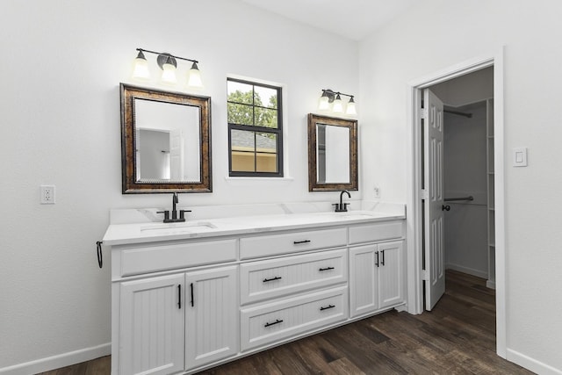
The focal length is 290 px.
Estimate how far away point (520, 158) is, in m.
1.847
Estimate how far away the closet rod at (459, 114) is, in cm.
353.2
